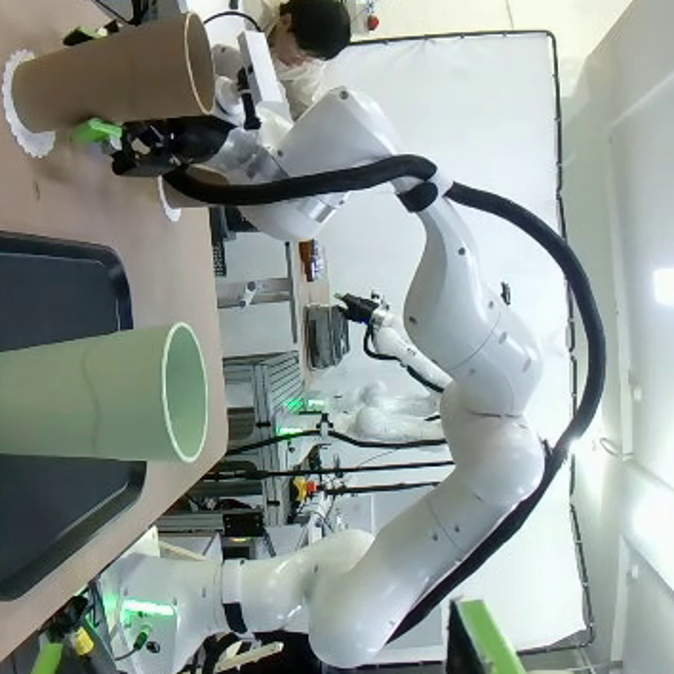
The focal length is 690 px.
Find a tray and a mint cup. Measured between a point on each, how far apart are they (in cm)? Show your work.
Tray: pixel (31, 275), depth ≈ 54.3 cm
Mint cup: pixel (67, 395), depth ≈ 39.5 cm
Offset in the image plane ≈ 12.3 cm
Depth offset = 54.3 - 39.5 = 14.8 cm
Total distance = √(offset in the image plane² + depth offset²) = √(12.3² + 14.8²) = 19.2 cm
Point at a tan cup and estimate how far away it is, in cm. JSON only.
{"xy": [115, 77], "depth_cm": 48.8}
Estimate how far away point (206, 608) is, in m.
0.964
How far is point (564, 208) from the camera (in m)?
3.402
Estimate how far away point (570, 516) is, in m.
3.314
